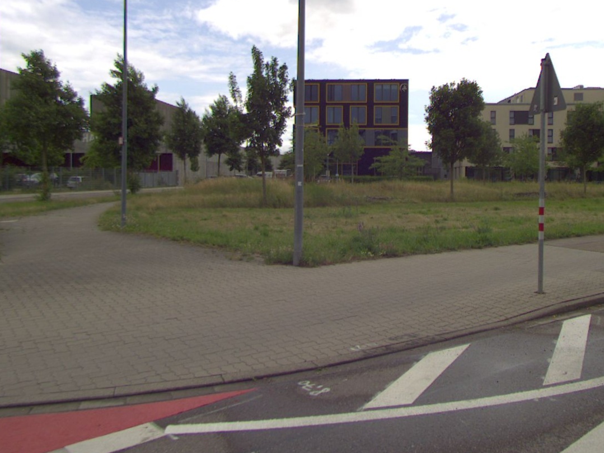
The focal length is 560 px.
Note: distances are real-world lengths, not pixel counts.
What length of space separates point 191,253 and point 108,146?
2876cm

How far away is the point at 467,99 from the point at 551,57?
26178mm

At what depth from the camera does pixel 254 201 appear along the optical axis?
992 inches

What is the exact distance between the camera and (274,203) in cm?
2561

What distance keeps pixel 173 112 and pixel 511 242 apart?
1617 inches

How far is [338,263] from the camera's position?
9139 millimetres

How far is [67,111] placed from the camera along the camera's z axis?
27272 millimetres

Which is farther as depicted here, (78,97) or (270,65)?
(78,97)

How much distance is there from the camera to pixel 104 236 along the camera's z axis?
1379 centimetres

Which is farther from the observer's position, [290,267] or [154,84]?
[154,84]

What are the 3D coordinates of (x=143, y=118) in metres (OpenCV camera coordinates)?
(-10.64, -7.00, 37.66)

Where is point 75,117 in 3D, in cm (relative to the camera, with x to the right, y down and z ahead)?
(-1116, -519, 2773)

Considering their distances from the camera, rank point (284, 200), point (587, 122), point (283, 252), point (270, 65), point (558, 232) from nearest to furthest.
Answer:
1. point (283, 252)
2. point (558, 232)
3. point (270, 65)
4. point (284, 200)
5. point (587, 122)

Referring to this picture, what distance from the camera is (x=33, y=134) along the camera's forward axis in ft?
86.0

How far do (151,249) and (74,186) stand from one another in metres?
43.7

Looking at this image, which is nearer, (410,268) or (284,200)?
(410,268)

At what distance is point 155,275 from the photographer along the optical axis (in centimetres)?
822

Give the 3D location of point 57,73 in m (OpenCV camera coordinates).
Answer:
(-12.12, -7.35, 27.89)

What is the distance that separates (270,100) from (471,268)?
16987 mm

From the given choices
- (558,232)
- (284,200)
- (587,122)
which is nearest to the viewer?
(558,232)

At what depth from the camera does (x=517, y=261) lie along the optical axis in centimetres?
933

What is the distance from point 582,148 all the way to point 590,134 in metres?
2.50

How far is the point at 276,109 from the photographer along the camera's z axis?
24.9 m
